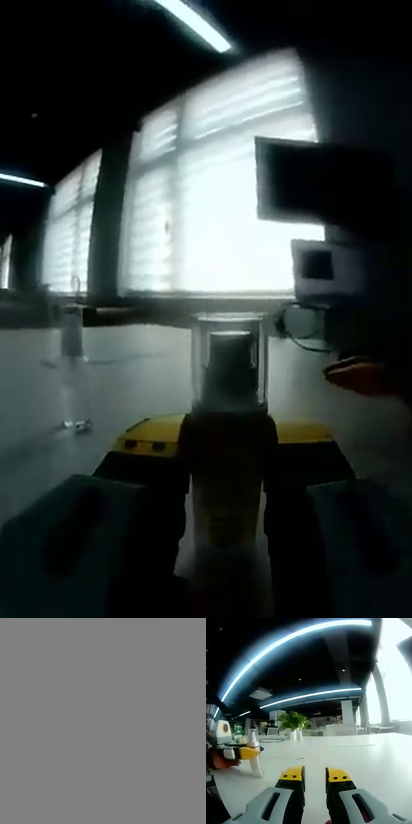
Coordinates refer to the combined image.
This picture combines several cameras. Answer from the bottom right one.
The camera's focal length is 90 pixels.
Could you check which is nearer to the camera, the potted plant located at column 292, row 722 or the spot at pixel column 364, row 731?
the potted plant located at column 292, row 722
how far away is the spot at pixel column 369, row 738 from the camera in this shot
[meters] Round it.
roughly 0.65 m
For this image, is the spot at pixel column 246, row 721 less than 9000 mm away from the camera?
yep
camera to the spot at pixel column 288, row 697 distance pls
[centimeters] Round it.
roughly 412 cm
